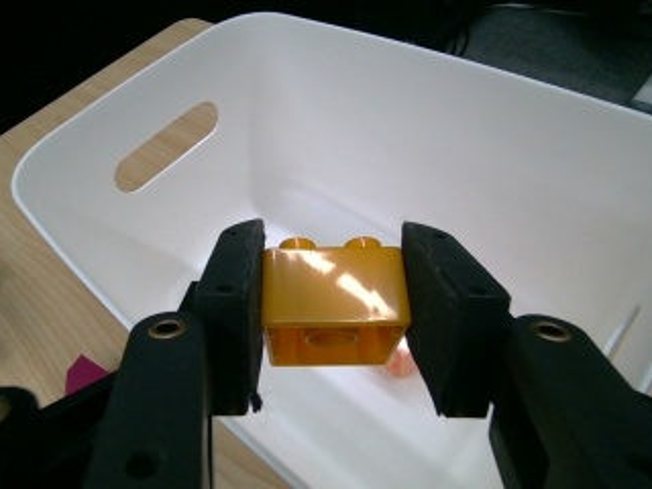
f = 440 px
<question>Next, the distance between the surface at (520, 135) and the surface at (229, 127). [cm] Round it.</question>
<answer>That's roughly 19 centimeters.</answer>
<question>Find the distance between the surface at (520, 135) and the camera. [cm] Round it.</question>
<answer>I'd estimate 21 centimeters.</answer>
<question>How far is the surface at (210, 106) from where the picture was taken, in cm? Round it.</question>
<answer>It's 47 centimeters away.</answer>
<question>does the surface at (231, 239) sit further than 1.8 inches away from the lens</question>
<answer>Yes.</answer>
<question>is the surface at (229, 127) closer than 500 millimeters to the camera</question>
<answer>Yes.</answer>
